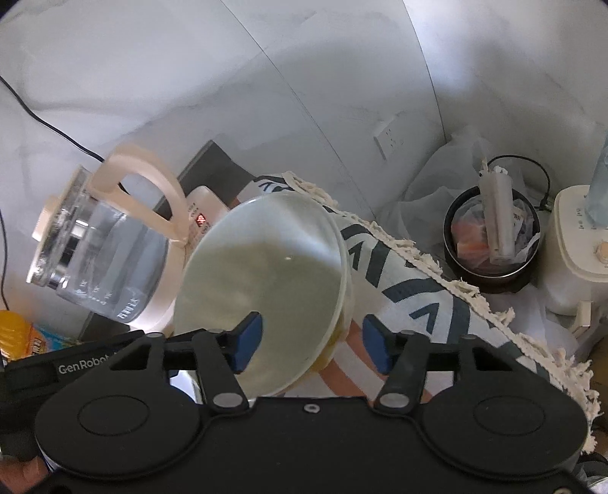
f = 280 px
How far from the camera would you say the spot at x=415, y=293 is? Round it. 0.19 m
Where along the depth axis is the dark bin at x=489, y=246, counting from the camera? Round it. 0.50 m
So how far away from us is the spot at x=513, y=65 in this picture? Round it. 0.40 m
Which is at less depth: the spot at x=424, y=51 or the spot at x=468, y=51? the spot at x=468, y=51
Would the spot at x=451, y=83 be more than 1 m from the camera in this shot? no
